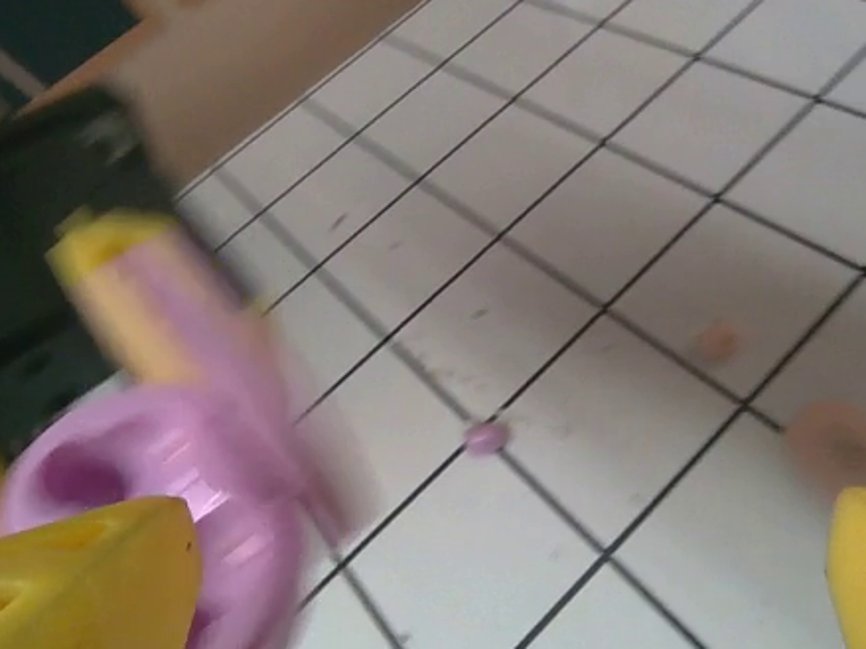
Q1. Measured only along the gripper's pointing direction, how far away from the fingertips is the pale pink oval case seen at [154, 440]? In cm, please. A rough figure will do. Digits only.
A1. 4

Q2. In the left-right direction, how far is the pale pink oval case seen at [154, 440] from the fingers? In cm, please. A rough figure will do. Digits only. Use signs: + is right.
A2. -6

